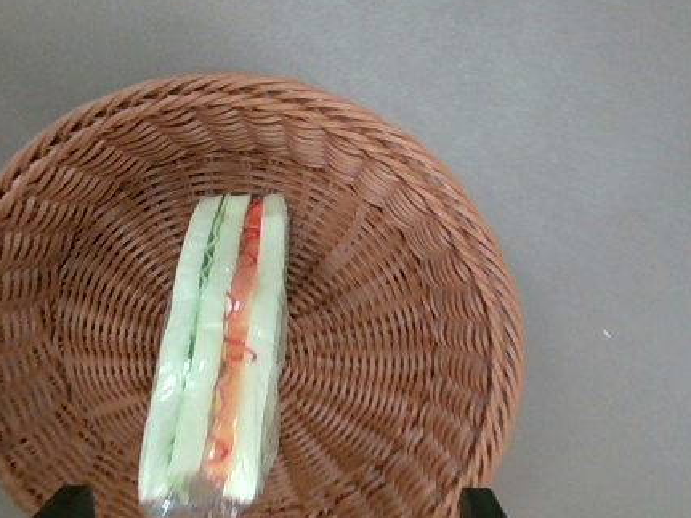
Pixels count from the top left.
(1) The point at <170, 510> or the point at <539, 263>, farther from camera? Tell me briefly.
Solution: It would be the point at <539, 263>.
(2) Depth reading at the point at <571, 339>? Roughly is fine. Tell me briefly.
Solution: 36 centimetres from the camera.
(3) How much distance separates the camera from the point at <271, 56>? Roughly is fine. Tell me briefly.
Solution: Roughly 33 centimetres.
